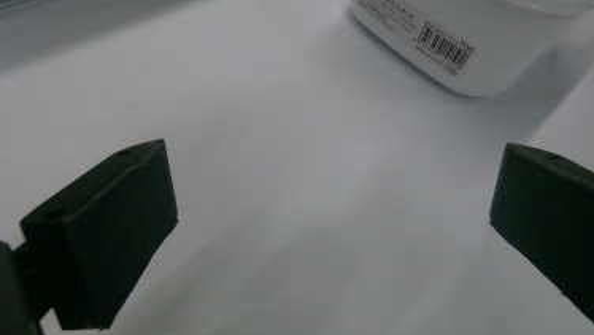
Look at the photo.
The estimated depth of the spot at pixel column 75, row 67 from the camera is 6 in.
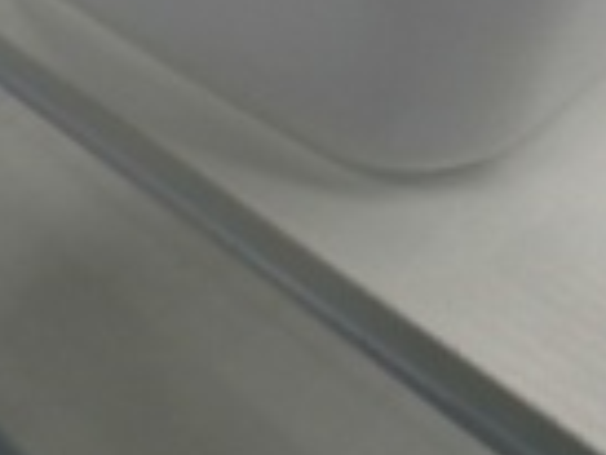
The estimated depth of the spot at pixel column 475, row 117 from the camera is 6 in.
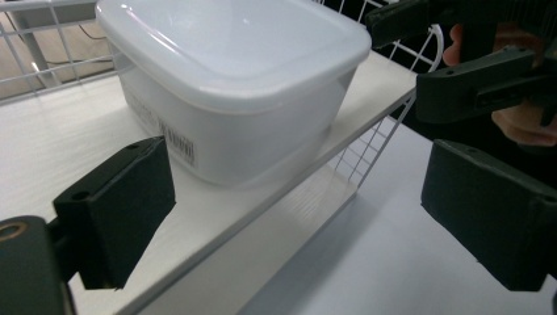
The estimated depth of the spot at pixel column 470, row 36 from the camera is 7 in.
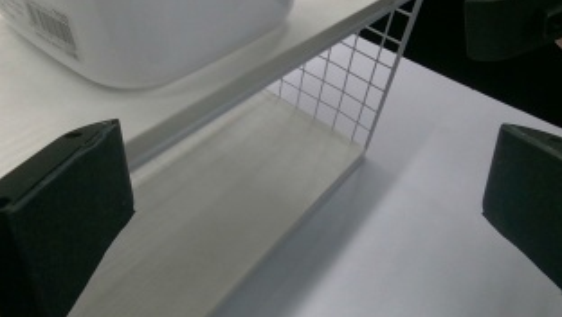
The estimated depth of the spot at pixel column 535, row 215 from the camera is 3 in.
